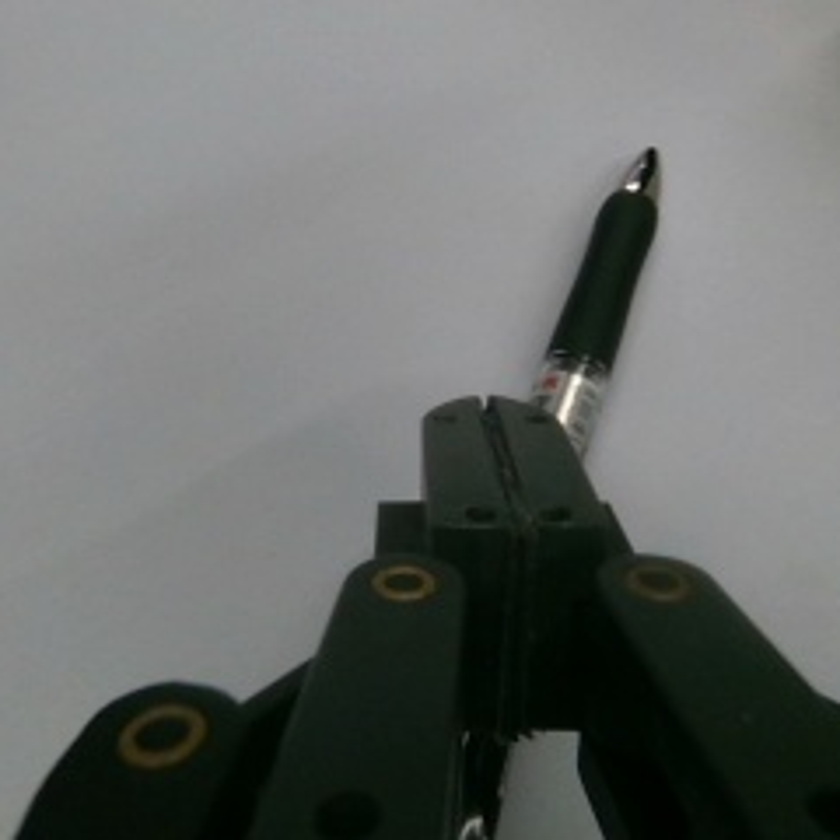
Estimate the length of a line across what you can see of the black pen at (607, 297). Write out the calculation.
True span ≈ 1.0 cm
Endpoints: (574, 287), (627, 304)
Span in the image = √((627 - 574)² + (304 - 287)²) = 56 px
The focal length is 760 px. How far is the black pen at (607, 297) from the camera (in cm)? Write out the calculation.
Distance from the camera = focal length × true span / span in the image = 760 × 1.0 / 56 = 13.6 cm
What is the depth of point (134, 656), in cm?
11.4
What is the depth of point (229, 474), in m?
0.126
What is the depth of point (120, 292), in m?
0.141
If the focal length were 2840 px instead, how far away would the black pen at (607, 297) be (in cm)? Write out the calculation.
Distance from the camera = focal length × true span / span in the image = 2840 × 1.0 / 56 = 50.7 cm
